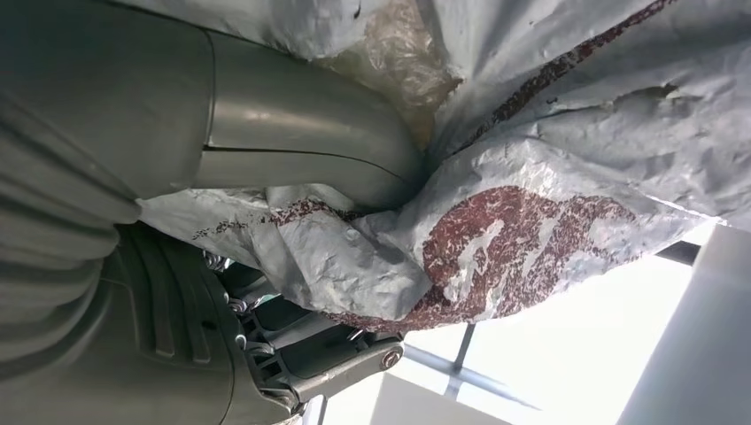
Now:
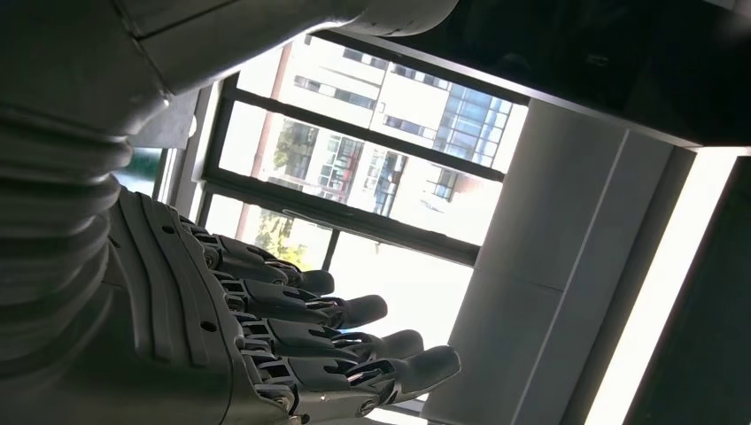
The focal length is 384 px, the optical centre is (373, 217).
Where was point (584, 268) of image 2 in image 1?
out of view
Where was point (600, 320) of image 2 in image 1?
out of view
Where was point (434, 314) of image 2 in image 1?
[638, 307]
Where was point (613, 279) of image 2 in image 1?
out of view
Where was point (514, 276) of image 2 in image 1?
out of view
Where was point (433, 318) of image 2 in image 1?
[637, 311]
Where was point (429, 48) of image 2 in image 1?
out of view
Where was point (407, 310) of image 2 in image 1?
[601, 298]
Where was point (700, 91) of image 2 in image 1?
out of view
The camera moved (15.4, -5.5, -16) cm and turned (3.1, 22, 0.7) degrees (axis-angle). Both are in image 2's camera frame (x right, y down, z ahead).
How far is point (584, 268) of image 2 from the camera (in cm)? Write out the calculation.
In image 1: out of view, so can't triangulate
Estimated depth ~ 217.8 cm
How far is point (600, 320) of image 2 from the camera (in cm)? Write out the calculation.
In image 1: out of view, so can't triangulate
Estimated depth ~ 222.8 cm
